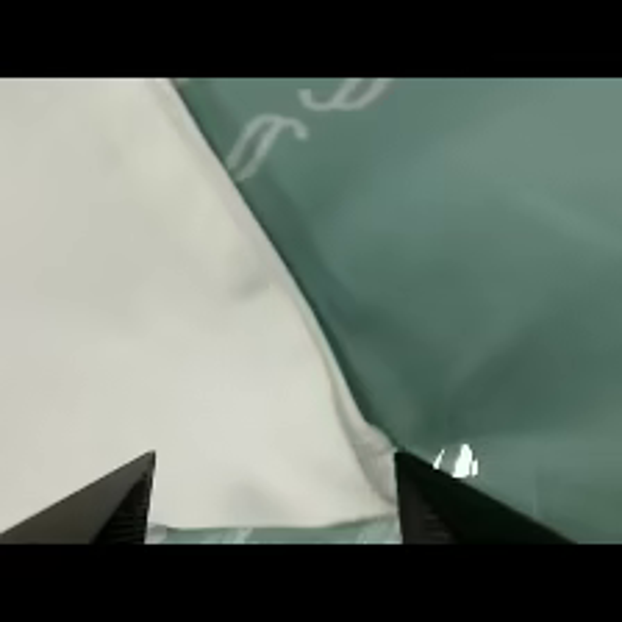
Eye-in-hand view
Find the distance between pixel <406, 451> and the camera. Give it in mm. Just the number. 189
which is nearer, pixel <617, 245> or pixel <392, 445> pixel <617, 245>
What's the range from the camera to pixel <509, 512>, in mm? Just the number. 148
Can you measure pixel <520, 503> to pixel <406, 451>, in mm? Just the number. 34
